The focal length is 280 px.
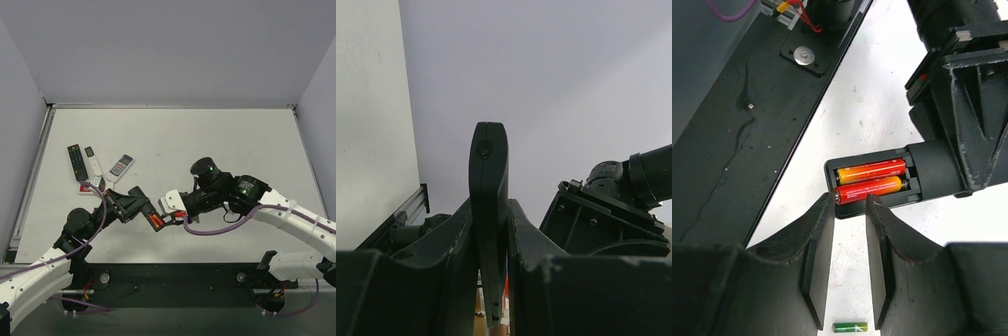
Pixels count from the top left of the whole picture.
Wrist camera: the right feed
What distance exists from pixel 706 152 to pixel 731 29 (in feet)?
0.597

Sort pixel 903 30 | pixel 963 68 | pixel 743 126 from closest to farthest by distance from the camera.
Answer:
pixel 963 68, pixel 743 126, pixel 903 30

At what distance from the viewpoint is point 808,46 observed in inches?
15.97

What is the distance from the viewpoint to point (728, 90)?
380mm

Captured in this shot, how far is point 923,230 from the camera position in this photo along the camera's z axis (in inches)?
15.46

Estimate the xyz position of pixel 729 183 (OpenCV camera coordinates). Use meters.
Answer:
(-0.141, 0.020, 0.359)

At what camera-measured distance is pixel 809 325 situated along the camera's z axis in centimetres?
7.8

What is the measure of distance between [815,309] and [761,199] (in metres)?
0.298

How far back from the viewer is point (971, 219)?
40.9 centimetres

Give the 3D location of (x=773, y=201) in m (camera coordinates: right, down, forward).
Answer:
(-0.087, 0.043, 0.364)

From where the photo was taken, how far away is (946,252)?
3.4cm

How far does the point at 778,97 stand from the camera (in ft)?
1.283

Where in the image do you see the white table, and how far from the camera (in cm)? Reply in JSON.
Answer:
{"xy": [863, 105], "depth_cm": 41.1}

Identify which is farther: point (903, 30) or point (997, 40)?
point (903, 30)

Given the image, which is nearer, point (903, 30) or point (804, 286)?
point (804, 286)

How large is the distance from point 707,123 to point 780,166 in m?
0.109

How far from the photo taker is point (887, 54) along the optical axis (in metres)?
0.435

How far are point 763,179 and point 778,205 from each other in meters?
0.040
